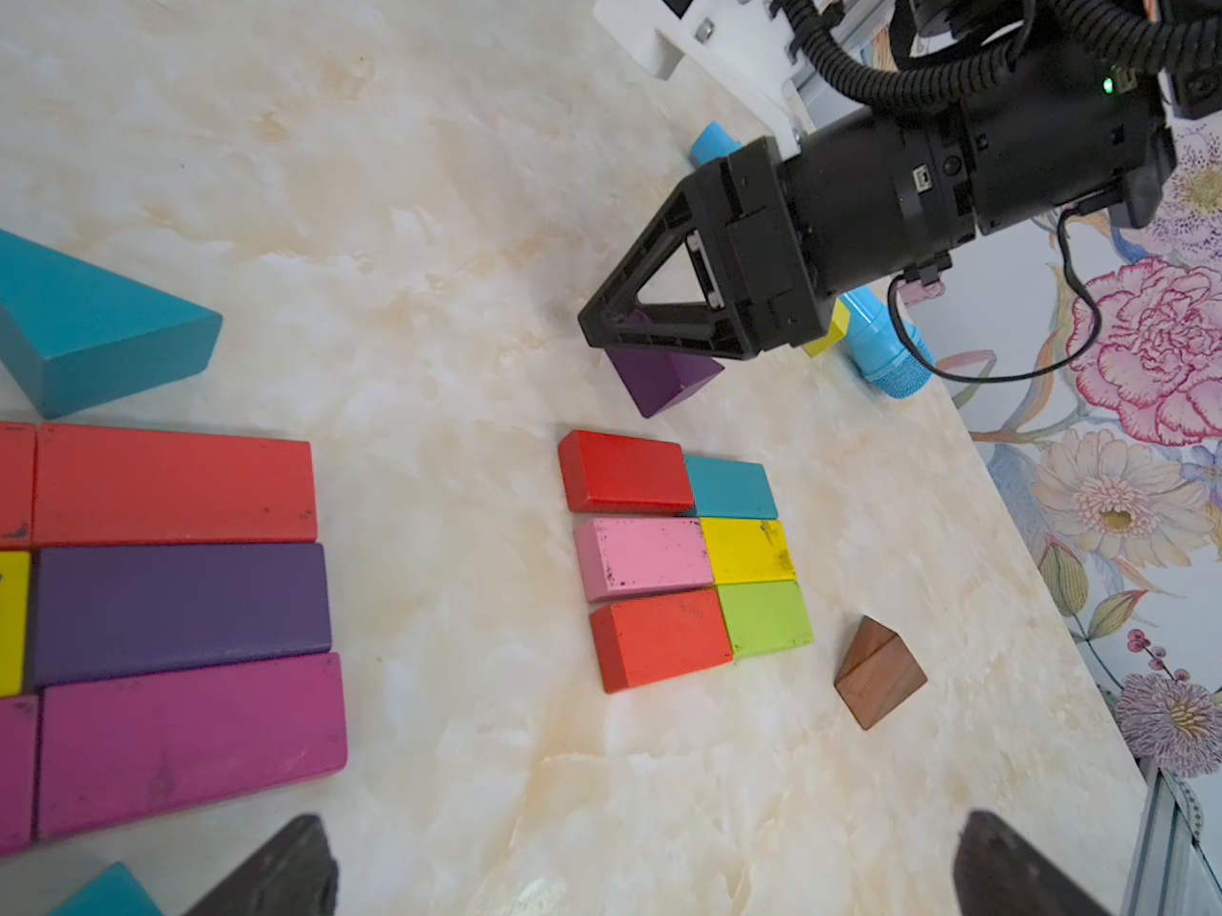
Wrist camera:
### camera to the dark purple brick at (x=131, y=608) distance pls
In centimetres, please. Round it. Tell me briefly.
Maybe 15 cm.

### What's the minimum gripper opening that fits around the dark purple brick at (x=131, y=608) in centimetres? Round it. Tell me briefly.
3 cm

